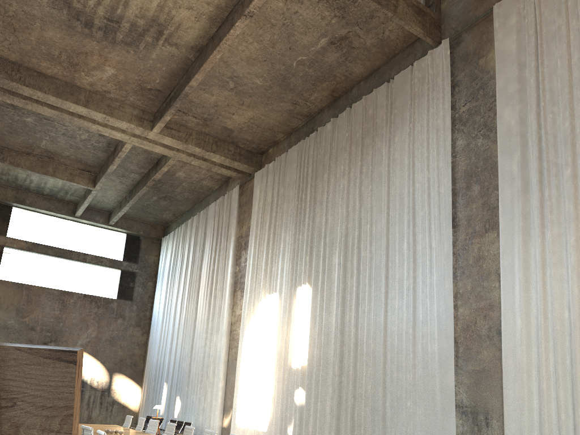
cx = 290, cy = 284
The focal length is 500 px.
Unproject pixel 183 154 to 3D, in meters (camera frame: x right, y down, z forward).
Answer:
(-3.30, -4.04, 15.41)

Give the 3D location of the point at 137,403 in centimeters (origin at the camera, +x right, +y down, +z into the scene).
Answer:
(-674, 525, 2199)

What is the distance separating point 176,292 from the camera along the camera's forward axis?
20.0 m

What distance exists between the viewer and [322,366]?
11.1 m

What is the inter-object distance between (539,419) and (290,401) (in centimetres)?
614

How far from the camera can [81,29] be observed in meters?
11.2

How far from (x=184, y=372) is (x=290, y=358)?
6768mm

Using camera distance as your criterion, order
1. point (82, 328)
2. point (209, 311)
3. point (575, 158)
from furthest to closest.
point (82, 328), point (209, 311), point (575, 158)

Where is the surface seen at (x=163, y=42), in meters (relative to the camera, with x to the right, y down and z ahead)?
(-2.90, -5.55, 11.40)

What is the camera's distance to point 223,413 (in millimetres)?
15091

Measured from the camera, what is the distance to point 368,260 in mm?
10484

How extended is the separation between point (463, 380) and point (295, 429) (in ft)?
15.4

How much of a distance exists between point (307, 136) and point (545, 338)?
914 centimetres

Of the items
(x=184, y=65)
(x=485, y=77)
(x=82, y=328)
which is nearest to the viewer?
(x=485, y=77)

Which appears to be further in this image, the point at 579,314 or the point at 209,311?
the point at 209,311

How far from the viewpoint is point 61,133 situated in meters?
15.8

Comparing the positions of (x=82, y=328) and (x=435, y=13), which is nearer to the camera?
(x=435, y=13)

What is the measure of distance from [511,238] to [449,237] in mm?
1231

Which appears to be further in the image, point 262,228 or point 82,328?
point 82,328

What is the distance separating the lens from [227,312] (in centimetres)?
1581

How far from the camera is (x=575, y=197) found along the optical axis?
6987 millimetres

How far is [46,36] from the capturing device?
11465mm

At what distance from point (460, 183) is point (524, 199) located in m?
1.52
